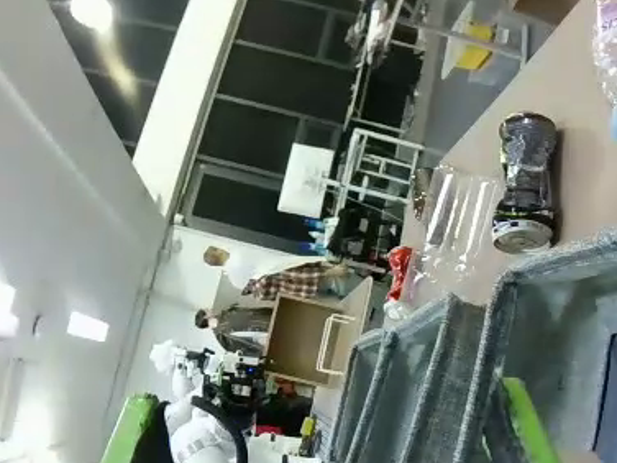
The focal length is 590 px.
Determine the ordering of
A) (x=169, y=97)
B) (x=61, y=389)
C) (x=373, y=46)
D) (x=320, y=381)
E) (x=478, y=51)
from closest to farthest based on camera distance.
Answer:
(x=320, y=381)
(x=373, y=46)
(x=478, y=51)
(x=61, y=389)
(x=169, y=97)

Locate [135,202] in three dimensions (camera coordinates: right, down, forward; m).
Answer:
(-1.442, -0.241, 4.827)

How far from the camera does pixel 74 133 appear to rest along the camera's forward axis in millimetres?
3489

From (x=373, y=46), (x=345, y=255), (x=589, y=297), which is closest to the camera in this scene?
(x=589, y=297)

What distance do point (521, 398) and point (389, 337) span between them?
23.16 inches

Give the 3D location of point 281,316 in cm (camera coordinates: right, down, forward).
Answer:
(-11.9, 37.1, 259.7)

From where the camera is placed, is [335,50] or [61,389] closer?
[61,389]

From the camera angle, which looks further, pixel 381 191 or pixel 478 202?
pixel 381 191

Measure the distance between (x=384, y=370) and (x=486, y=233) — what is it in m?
0.208

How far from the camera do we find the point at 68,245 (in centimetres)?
368.8

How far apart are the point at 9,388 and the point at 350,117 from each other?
3.577 metres

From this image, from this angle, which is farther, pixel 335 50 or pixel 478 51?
pixel 335 50

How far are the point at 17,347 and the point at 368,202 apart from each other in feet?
9.402

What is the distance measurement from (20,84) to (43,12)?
1.329ft

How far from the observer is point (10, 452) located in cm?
316.8

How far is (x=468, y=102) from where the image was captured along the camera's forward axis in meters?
3.455

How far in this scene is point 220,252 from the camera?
205.13 inches

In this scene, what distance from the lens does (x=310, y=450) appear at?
8.043ft

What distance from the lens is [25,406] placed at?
3342 millimetres

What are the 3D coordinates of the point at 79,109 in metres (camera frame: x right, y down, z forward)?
(-1.431, -0.767, 3.496)

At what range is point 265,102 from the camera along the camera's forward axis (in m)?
5.321

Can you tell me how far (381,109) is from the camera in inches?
207.34

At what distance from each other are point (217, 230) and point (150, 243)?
61.0cm
